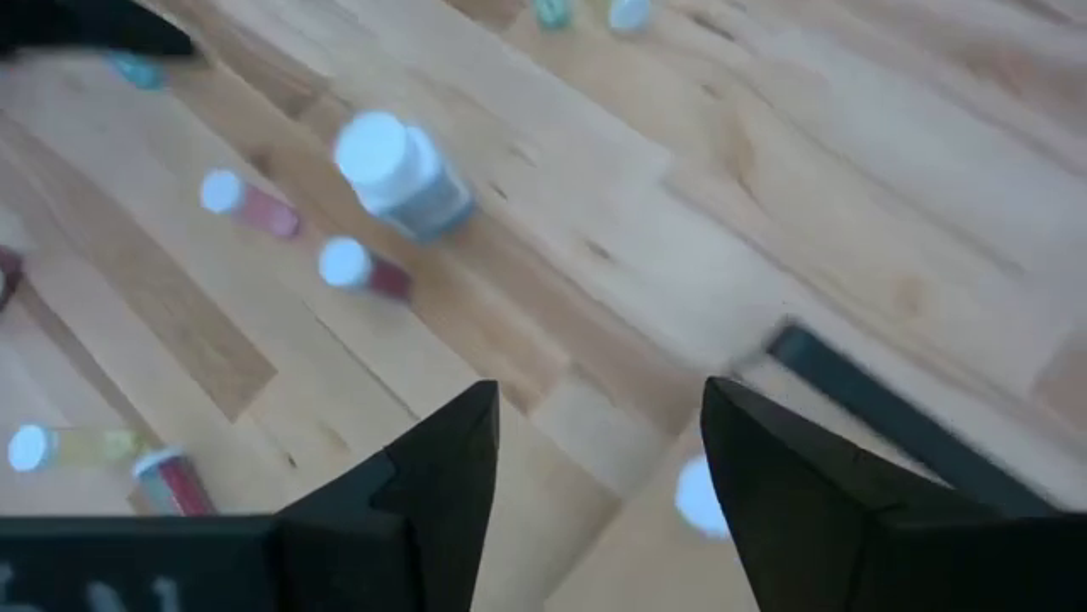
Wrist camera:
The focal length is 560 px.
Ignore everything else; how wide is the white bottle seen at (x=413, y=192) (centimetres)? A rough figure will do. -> 5
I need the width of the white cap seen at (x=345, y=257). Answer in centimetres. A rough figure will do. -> 3
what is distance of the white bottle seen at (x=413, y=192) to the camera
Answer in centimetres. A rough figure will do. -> 29
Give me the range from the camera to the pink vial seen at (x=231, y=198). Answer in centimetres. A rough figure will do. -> 32
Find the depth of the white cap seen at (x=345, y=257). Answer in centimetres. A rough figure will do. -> 29
